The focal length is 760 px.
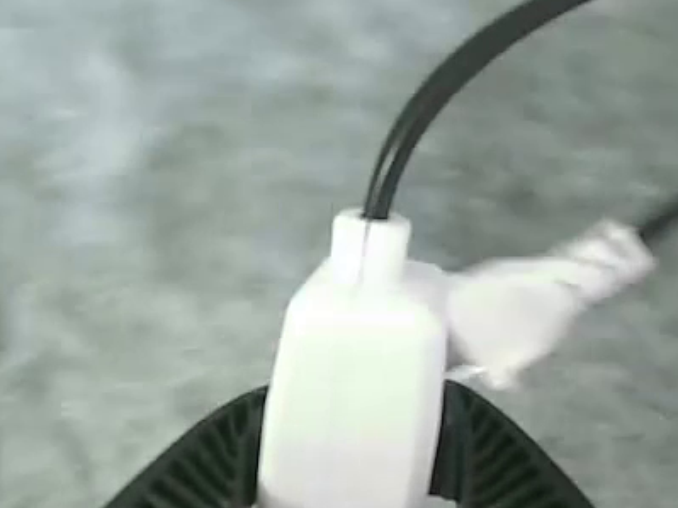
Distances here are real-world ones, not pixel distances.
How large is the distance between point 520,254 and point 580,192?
0.057 feet

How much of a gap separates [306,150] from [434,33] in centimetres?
3.5

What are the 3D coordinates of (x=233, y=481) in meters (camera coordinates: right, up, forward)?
(-0.014, -0.031, 0.106)

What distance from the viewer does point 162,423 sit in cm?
17.5

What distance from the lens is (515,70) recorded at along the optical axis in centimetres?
15.2

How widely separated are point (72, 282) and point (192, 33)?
59 mm

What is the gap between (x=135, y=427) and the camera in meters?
0.176

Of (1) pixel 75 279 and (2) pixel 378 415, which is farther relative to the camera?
(1) pixel 75 279

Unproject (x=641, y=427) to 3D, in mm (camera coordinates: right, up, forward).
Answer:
(67, -38, 163)

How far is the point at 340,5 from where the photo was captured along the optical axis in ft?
0.504

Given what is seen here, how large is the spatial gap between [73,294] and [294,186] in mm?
54

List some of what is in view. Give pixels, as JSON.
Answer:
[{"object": "loose plug", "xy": [541, 308]}]

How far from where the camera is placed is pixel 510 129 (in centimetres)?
15.4

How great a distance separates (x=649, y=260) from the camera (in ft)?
0.513

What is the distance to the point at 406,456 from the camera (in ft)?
0.358

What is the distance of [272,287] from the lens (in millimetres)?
166

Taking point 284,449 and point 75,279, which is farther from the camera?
point 75,279
